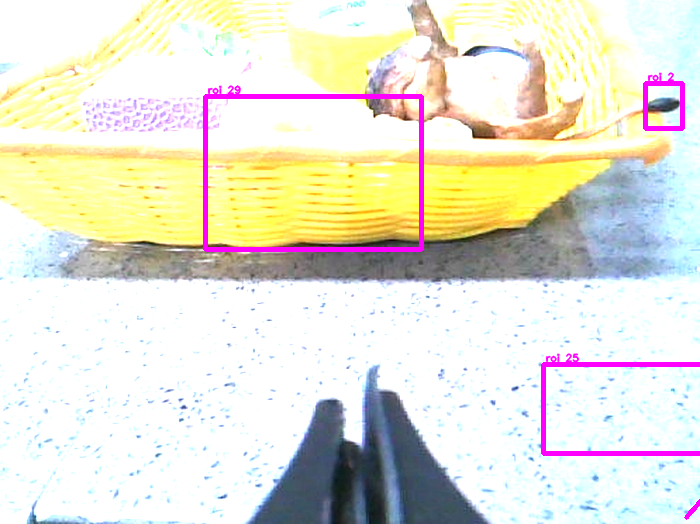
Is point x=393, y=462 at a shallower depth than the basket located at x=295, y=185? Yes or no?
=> yes
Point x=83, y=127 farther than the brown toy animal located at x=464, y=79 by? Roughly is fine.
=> around 9 centimetres
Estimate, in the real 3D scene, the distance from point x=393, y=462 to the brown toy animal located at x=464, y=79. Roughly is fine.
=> around 22 centimetres
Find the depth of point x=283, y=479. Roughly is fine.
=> around 9 centimetres
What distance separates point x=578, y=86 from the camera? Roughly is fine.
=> around 25 centimetres
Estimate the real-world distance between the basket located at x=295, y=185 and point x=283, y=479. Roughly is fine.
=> around 18 centimetres
